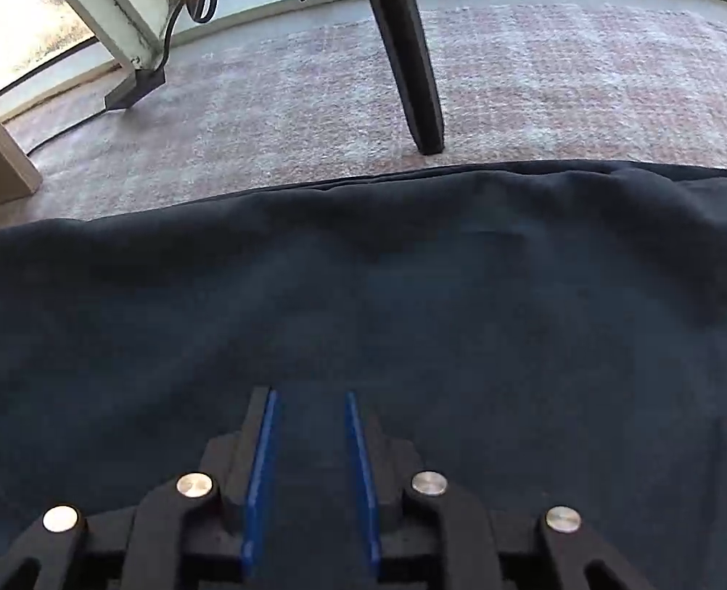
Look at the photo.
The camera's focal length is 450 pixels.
- range to point column 157, row 170: 245 millimeters.
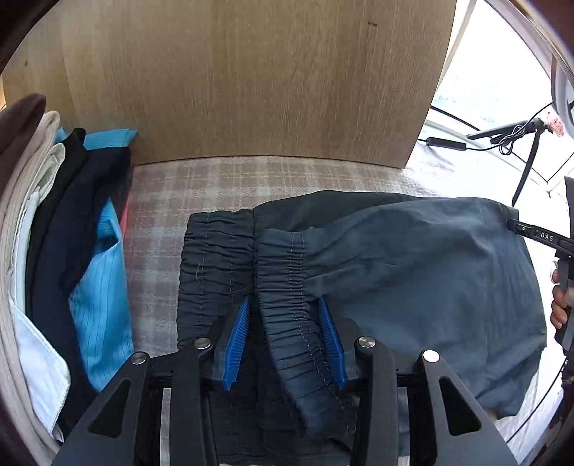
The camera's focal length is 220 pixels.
- range to point column 154, row 355: 124 millimeters.
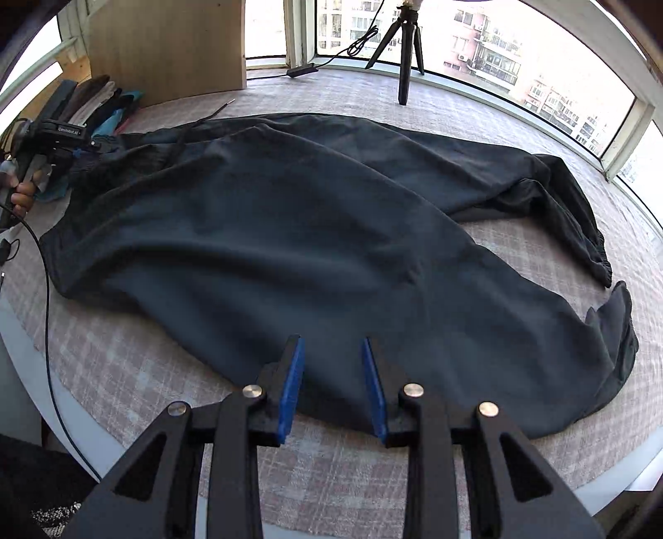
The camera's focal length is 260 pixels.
- range to point column 498, row 88: 385 millimeters.
